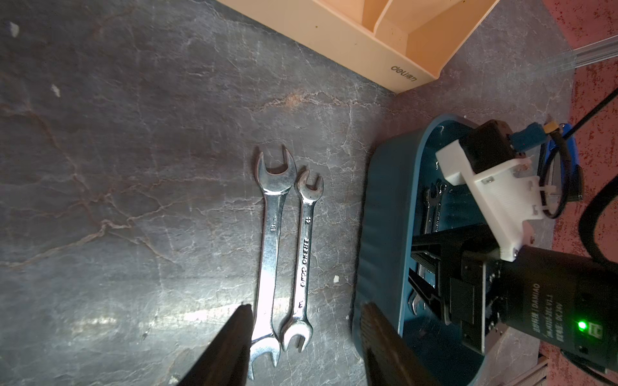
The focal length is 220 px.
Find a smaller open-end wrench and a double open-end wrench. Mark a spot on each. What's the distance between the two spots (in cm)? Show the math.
Smaller open-end wrench: pixel (297, 326), depth ≈ 19.2 cm
Double open-end wrench: pixel (275, 184), depth ≈ 17.8 cm
Offset in the image plane ≈ 11.9 cm
Depth offset = 19.2 - 17.8 = 1.4 cm
Total distance = sqrt(offset in the image plane^2 + depth offset^2) = sqrt(11.9^2 + 1.4^2) = 12.0 cm
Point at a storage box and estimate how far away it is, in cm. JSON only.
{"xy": [396, 41], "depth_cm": 22.7}
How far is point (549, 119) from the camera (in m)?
0.479
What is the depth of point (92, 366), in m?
0.130
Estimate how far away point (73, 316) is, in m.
0.125
